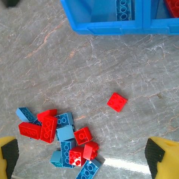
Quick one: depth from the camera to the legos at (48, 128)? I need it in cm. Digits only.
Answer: 36.7
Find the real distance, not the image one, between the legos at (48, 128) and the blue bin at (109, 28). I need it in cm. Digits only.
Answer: 27.6
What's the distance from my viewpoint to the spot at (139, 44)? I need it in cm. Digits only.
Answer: 31.9
